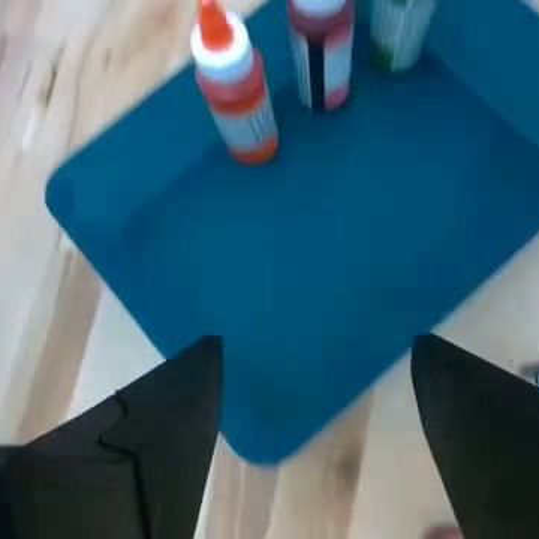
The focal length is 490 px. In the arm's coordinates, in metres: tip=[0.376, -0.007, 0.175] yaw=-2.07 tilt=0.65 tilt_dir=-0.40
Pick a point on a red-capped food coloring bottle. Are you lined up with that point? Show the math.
Red-capped food coloring bottle: pixel (229, 62)
Where the gripper would land, going straight down: (320, 398)
Error right in the picture ≈ -0.037 m
Error up in the picture ≈ 0.143 m
Picture right, in the arm's axes = (cos(yaw), sin(yaw)) = (cos(-2.07), sin(-2.07)) = (-0.479, -0.878)
Picture up, in the arm's axes = (-sin(yaw), cos(yaw)) = (0.878, -0.479)
Move = error right * picture right + error up * picture up = -0.037 * (-0.479, -0.878) + 0.143 * (0.878, -0.479) = (0.143, -0.036) m
Goal = tip + move = (0.376, -0.007) + (0.143, -0.036) = (0.519, -0.043) m
Length of the move = sqrt(0.143^2 + (-0.036)^2) = 0.147 m
Lined up (within 0.02 m)? 0.147 >= 0.02, so no
